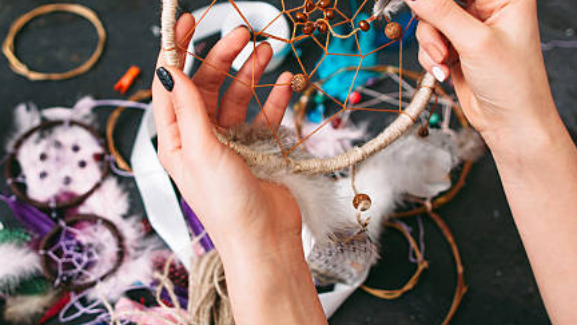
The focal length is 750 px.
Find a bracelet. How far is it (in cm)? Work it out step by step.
Pixel: (50, 10)
Edge pixels: (3, 54), (103, 28)
Apparent size = √((103 − 3)² + (54 − 28)²) = 103 px
True size ≈ 8.3 cm
Distance from the camera = focal length × true size ÷ apparent size = 750 × 8.3 ÷ 103 = 60.4 cm
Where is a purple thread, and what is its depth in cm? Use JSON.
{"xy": [574, 46], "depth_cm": 63.1}
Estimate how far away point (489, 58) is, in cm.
41.6
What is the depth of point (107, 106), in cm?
59.1
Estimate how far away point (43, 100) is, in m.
0.592
